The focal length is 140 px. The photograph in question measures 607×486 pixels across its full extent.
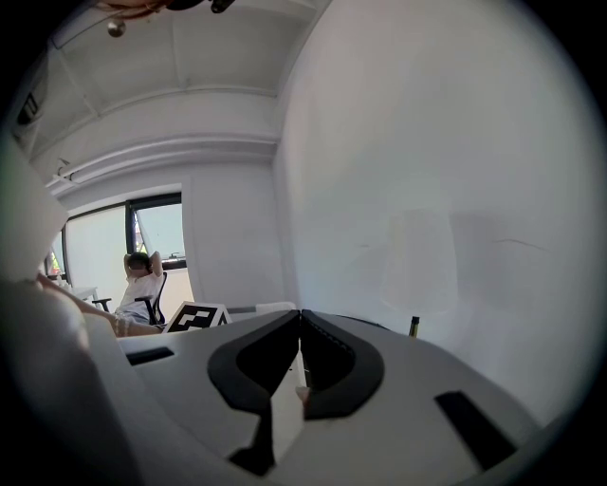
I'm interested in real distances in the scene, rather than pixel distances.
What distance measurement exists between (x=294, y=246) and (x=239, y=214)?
76.4 centimetres

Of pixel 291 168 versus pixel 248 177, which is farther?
pixel 248 177

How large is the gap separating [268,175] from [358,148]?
136.2 cm

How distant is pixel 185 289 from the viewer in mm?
1397

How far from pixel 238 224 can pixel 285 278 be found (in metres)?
0.79

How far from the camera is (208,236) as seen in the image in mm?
1345

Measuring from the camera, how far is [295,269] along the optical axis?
121.8cm

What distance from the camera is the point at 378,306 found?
454 mm

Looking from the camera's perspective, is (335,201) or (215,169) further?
(215,169)

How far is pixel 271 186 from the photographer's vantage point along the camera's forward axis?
1590mm

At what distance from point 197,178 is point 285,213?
3.500 feet

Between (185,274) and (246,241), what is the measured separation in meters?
0.87

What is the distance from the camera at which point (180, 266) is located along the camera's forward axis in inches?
54.26

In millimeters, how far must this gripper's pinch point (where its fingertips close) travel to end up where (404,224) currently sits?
336

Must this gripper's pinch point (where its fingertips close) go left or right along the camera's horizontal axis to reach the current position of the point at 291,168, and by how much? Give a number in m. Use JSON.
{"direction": "left", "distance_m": 0.089}

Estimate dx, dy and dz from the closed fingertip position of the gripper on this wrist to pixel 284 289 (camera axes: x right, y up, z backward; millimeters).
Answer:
(-241, -538, -1596)

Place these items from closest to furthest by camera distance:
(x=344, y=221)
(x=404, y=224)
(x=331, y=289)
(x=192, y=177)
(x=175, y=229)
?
(x=404, y=224) → (x=344, y=221) → (x=331, y=289) → (x=192, y=177) → (x=175, y=229)

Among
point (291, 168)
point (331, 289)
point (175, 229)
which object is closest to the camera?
point (331, 289)

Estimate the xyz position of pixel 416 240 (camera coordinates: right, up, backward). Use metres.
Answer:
(0.254, 0.003, -0.275)

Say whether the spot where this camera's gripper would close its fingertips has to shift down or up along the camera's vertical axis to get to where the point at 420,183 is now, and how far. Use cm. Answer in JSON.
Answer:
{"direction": "up", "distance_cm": 19.9}

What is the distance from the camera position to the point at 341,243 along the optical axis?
0.62m

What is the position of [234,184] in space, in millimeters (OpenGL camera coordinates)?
(-766, 632, -1429)

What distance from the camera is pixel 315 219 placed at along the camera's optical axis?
0.81 m

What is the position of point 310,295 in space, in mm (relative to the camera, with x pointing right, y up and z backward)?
(46, -390, -1001)

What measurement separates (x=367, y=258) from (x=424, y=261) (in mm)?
232

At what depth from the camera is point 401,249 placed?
32.1 centimetres
